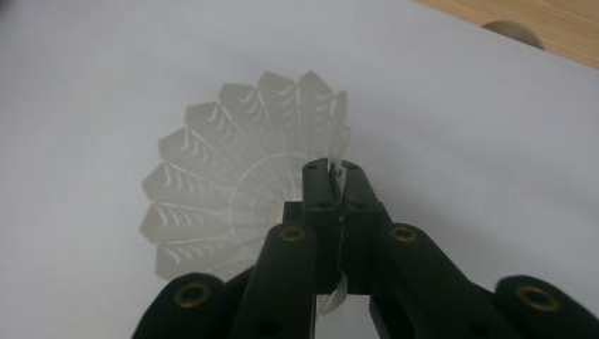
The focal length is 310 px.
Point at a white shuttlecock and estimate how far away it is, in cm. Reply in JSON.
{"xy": [240, 184], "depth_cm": 16.5}
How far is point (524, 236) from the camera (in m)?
0.158
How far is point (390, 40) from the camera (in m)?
0.195
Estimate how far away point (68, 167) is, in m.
0.166
